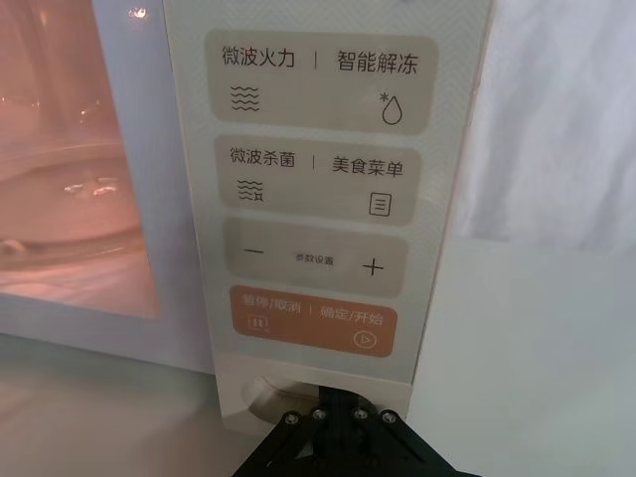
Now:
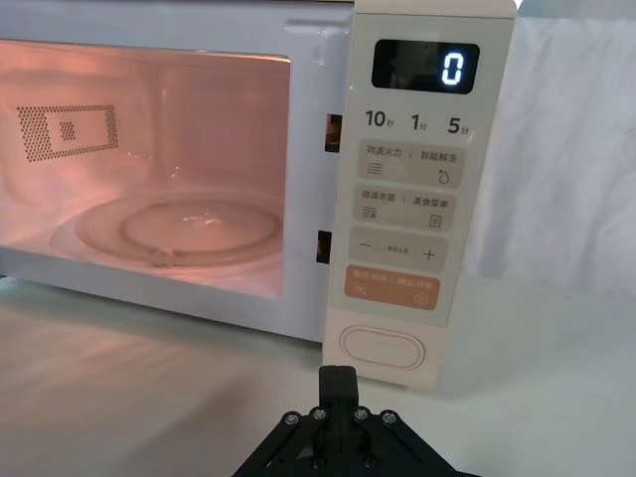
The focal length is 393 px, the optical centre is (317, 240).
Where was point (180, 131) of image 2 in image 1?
[74, 64]
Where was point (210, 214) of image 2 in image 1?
[107, 178]
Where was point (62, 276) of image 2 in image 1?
out of view
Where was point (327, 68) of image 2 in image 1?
out of view
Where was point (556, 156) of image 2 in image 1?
[577, 71]
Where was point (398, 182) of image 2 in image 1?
[298, 126]
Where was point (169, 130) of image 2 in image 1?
[58, 63]
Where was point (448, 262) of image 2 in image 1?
[411, 281]
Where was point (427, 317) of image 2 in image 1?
[380, 368]
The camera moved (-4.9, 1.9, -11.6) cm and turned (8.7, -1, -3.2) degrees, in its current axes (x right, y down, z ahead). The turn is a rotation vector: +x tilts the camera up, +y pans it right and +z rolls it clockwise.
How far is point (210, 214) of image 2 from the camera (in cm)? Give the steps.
Same point in image 1: (107, 178)
Lens distortion: small
Corrected for the turn = (107, 178) rotated by (-8.7, 1, 3.2) degrees = (121, 227)
Parallax in x = 121 − 210 = -89 px
Pixels from centre = 121 − 317 = -196 px
Depth = (focal length × move right − pixels from centre × move ahead) / parallax = (393 × (-4.9) − (-196) × (-11.6)) / (-89) = (-1925.7 − 2273.6) / (-89) = -4199.3 / (-89) = 47.2 cm
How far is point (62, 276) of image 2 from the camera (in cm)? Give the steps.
Same point in image 1: out of view, so can't triangulate
Depth ≈ 34.8 cm
